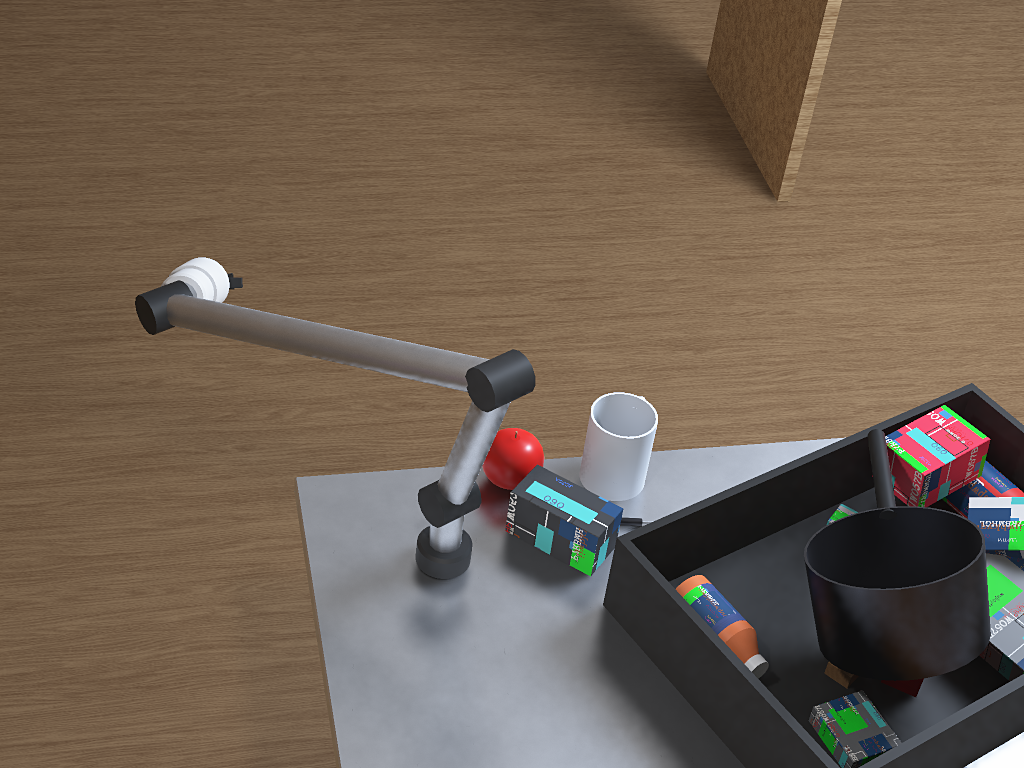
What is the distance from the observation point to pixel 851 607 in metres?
1.806

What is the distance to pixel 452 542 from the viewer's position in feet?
6.573

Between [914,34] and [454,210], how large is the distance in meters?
1.609

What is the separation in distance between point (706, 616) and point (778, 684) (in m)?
0.118

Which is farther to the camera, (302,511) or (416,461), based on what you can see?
(416,461)

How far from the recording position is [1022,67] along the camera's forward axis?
4.492 meters

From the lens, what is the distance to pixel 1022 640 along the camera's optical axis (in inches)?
76.71

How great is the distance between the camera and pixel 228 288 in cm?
220.0

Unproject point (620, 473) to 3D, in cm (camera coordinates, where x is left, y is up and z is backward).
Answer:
(-13.9, -11.5, -212.7)

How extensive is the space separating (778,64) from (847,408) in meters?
0.920

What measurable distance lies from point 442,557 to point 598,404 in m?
0.300

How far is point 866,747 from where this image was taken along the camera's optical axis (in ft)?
6.108

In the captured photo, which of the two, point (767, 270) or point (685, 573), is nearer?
point (685, 573)

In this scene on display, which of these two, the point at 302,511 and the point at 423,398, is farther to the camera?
the point at 423,398

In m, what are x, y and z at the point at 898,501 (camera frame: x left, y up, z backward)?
(-0.516, -0.157, -2.209)

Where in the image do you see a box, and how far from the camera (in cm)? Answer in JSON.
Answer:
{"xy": [853, 729], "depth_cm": 187.9}

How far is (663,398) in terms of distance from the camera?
3.310 m

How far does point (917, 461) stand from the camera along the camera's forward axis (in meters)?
2.074
